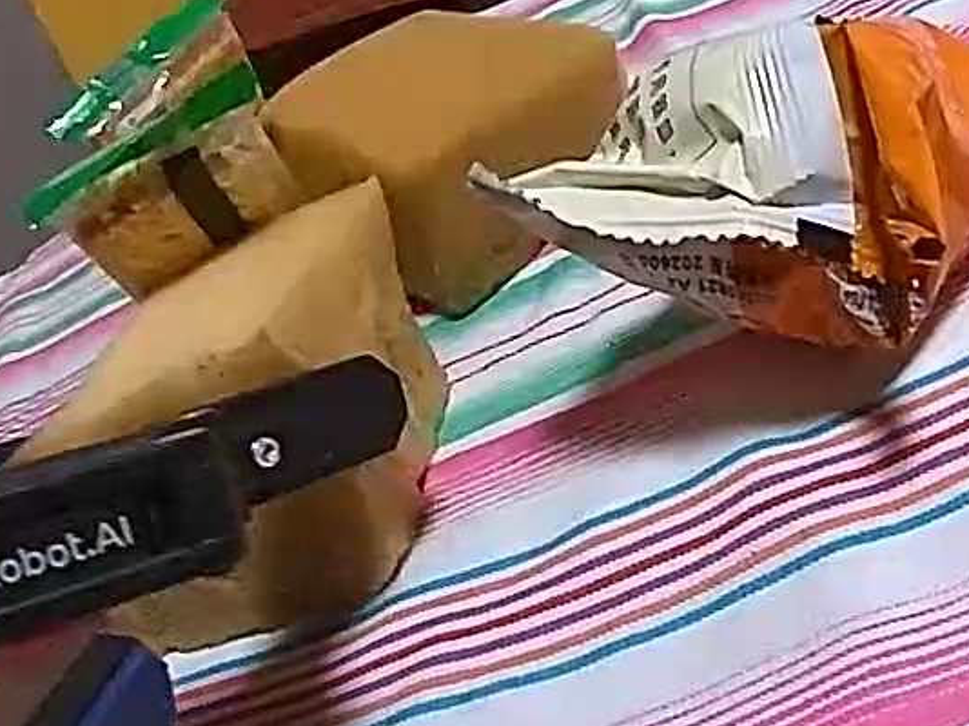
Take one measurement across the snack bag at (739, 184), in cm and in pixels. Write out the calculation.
Actual span ≈ 5.1 cm
Endpoints: (699, 306), (794, 23)
Apparent span = √((794 - 699)² + (306 - 23)²) = 299 px
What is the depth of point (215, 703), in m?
0.214
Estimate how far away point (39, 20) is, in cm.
98.6
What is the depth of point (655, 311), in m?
0.254
